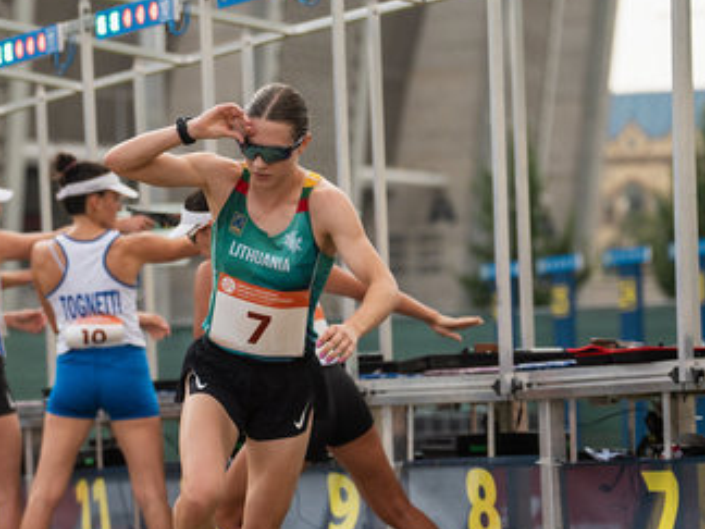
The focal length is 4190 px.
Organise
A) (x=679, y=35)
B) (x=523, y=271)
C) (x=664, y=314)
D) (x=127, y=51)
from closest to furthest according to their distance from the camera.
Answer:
(x=679, y=35) → (x=523, y=271) → (x=127, y=51) → (x=664, y=314)

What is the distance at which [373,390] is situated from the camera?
1904 centimetres

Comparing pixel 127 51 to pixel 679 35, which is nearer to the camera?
pixel 679 35

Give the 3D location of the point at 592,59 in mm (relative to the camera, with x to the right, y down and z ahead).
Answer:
(3964, -3374, 69277)

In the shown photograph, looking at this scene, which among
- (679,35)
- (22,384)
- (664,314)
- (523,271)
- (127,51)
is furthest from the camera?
(664,314)

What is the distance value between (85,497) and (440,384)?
437cm

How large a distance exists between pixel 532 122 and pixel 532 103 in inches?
38.5

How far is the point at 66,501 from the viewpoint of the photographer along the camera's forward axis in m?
22.5

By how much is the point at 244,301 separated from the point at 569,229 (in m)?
55.3

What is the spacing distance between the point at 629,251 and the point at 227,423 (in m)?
30.5

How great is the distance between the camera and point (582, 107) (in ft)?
232

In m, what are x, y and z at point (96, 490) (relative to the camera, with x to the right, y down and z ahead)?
(-1.35, 1.20, 22.11)

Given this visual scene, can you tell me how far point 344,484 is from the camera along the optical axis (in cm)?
1922

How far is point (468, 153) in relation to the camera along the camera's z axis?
66436 mm

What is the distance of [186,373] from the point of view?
14.8m

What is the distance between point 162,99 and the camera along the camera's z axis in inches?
2120

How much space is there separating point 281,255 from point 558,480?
12.5 ft

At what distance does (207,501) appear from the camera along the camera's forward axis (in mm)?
13468

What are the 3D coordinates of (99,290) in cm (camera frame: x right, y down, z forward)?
(-113, 12, 1858)

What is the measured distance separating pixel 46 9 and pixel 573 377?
3631cm

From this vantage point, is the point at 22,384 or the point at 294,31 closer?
the point at 294,31

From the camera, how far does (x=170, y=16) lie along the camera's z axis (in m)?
22.3

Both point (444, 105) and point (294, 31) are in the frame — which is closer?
point (294, 31)
